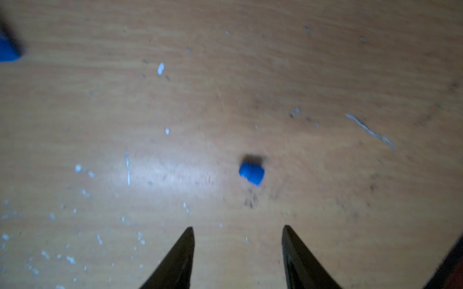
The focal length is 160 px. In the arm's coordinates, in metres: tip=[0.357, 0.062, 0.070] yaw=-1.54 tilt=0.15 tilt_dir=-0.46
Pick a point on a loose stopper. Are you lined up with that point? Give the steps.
Loose stopper: pixel (251, 172)
Spot straight below the gripper: (231, 178)
Error right in the picture ≈ 0.017 m
Error up in the picture ≈ 0.010 m
Picture right, in the arm's axes = (cos(yaw), sin(yaw)) = (cos(-1.54), sin(-1.54)) = (0.031, -1.000)
Picture up, in the arm's axes = (-sin(yaw), cos(yaw)) = (1.000, 0.031)
Move = error right × picture right + error up × picture up = 0.017 × (0.031, -1.000) + 0.010 × (1.000, 0.031) = (0.011, -0.017) m
New position = tip + move = (0.357, 0.062) + (0.011, -0.017) = (0.368, 0.045) m
Distance to move = √(0.011² + (-0.017)²) = 0.02025 m
Lined up (within 0.02 m)? 0.02025 ≥ 0.02, so no
